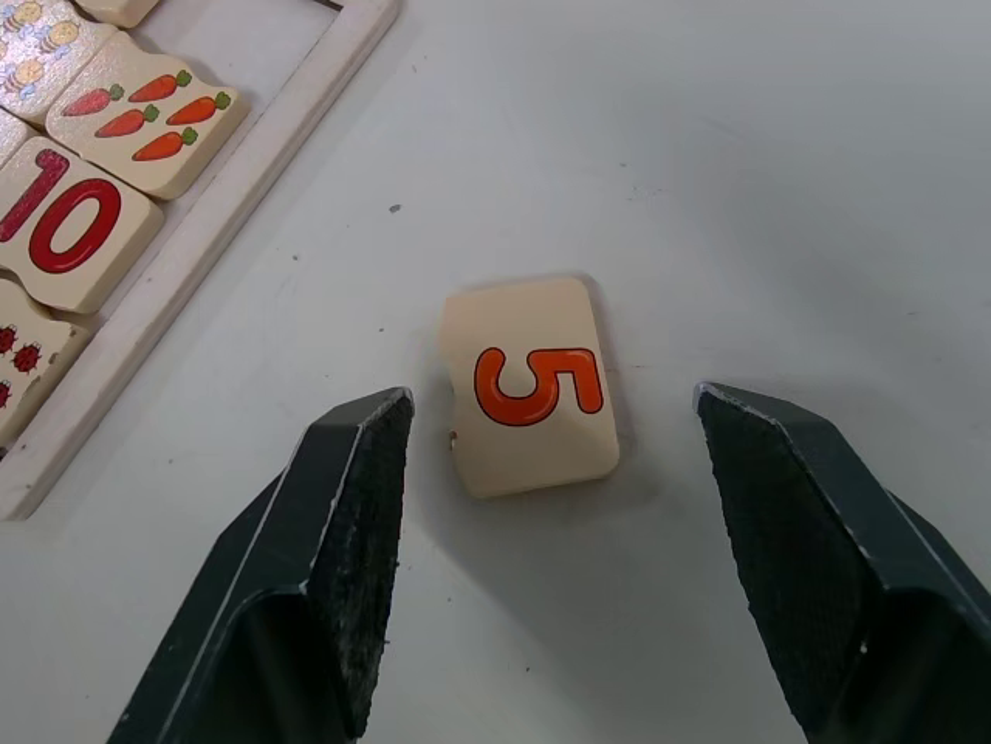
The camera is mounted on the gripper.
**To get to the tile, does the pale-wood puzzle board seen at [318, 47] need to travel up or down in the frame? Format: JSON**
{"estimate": "down"}

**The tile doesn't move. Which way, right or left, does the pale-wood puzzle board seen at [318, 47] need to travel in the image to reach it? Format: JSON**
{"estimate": "right"}

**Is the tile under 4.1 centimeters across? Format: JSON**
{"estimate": true}

